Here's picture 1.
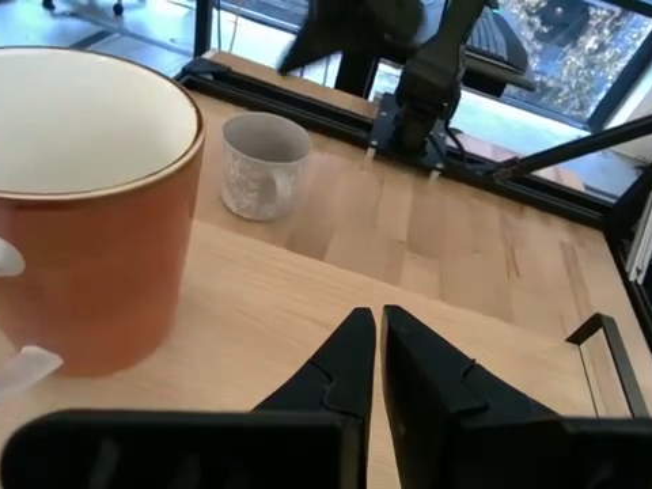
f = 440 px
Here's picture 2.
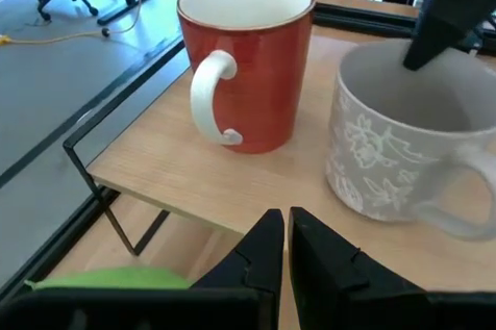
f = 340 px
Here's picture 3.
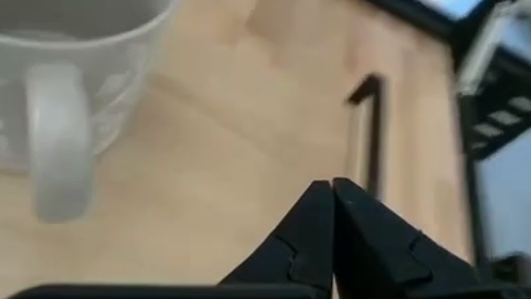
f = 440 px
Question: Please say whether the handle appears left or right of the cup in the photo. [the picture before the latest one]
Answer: Left

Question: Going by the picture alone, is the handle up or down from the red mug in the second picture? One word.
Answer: Down

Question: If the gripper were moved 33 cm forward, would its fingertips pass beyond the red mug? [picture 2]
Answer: Yes

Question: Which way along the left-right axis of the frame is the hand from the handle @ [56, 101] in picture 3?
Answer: Right

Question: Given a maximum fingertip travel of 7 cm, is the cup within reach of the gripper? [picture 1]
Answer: No

